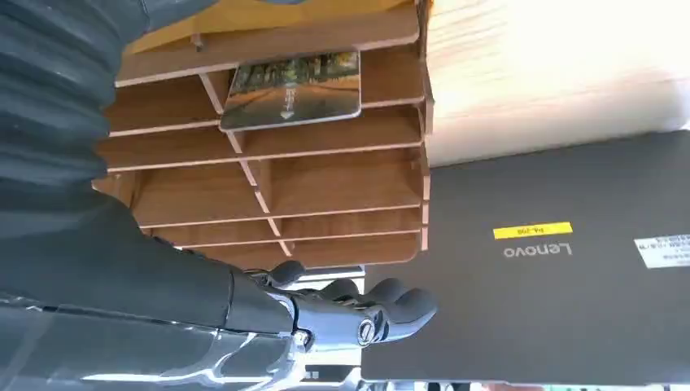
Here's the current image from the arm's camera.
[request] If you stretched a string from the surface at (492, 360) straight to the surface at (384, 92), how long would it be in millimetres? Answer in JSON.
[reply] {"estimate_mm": 260}
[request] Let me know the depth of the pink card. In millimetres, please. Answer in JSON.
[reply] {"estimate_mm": null}
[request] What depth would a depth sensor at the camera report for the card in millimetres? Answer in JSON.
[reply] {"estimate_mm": 138}
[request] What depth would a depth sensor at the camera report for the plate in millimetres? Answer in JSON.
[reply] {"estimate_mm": null}
